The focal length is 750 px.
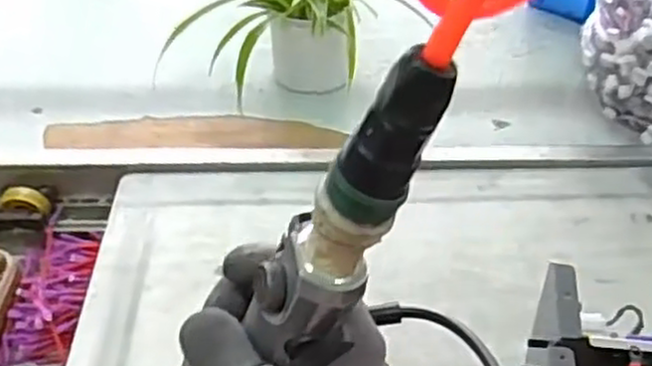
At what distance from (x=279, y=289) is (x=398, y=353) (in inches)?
14.57

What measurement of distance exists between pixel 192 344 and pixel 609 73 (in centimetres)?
63.3

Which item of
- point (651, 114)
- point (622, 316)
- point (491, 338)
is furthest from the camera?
point (651, 114)

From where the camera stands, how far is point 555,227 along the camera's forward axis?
0.719m

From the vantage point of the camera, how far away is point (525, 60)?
89.2 centimetres

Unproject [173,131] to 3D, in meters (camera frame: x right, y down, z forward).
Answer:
(-0.160, -0.053, 0.830)

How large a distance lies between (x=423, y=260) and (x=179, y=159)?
291 mm

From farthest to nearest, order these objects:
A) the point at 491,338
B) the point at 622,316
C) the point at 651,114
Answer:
the point at 651,114 → the point at 491,338 → the point at 622,316

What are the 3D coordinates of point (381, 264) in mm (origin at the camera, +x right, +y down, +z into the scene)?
(52, 75, 677)

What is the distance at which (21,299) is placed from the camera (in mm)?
749

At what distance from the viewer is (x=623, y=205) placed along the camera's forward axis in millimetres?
733

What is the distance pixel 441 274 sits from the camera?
677mm

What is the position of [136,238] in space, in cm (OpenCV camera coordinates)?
(-17.8, 5.5, 73.8)

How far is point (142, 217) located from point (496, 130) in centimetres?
38.1

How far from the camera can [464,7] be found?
210 mm

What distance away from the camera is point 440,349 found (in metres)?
0.637

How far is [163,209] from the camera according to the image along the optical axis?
762 mm

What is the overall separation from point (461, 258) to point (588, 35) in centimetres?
32.1

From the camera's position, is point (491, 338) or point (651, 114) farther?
point (651, 114)

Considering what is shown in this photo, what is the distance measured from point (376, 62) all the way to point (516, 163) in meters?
0.219

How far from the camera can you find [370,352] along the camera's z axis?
1.058 ft
